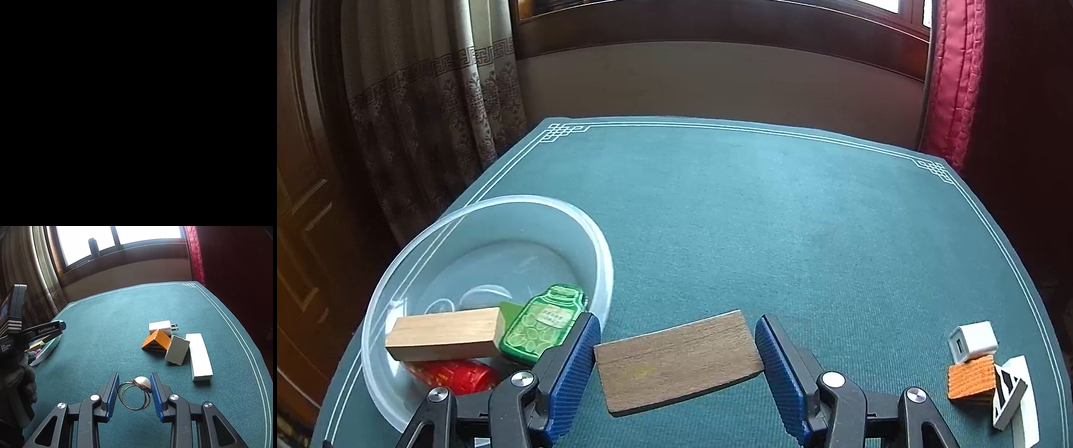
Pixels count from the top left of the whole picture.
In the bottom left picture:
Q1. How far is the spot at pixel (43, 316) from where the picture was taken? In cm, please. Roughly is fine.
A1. 80

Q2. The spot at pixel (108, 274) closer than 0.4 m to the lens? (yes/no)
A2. No.

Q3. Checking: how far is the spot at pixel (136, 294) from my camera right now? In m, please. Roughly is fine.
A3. 0.44

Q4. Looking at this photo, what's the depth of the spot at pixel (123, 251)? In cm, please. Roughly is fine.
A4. 61

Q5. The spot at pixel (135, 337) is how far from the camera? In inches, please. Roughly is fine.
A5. 10

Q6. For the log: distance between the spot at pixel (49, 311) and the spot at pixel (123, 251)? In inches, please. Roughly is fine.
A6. 31

